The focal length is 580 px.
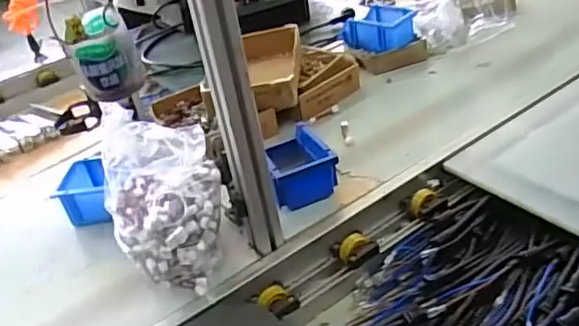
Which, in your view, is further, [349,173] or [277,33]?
[277,33]

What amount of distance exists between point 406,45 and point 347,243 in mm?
558

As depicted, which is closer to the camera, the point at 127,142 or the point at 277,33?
the point at 127,142

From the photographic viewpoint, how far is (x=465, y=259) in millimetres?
840

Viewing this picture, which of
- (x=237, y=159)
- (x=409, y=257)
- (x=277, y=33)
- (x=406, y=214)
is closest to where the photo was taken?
(x=237, y=159)

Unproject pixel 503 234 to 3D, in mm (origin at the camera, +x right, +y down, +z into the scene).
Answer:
(321, 106, 875)

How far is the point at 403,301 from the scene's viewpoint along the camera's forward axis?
0.784 metres

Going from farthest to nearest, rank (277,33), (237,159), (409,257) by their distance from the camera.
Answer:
(277,33)
(409,257)
(237,159)

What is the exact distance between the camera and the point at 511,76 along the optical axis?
1.219 meters

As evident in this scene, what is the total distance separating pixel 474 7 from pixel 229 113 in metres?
0.827

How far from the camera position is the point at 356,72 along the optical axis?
1182mm

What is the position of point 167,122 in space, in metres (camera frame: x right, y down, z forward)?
(-0.240, -0.080, 1.151)

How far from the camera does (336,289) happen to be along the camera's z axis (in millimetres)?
835

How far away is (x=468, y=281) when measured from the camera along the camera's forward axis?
2.577 feet

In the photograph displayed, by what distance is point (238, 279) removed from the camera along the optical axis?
79.6 cm

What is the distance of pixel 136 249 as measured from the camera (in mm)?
774

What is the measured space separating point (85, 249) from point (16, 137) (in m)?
0.613

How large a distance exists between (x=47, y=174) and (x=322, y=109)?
63.0cm

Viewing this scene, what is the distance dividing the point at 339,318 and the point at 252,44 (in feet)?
2.024

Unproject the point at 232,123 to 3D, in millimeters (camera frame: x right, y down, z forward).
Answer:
(-70, -49, 711)

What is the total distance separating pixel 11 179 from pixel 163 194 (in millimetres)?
738

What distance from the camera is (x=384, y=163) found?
3.168ft

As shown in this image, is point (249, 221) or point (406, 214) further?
point (406, 214)
